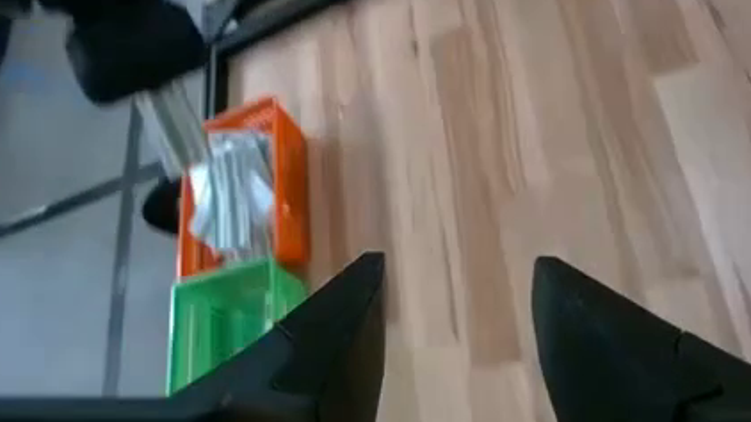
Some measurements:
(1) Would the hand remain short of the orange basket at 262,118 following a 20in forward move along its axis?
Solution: no
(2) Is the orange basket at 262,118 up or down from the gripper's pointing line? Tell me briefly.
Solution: Go down.
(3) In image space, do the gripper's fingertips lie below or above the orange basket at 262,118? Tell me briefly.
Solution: The gripper's fingertips appear below the orange basket at 262,118 in the picture.
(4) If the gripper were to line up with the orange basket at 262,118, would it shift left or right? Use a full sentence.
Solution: From the hand's current position, the orange basket at 262,118 is to the left.
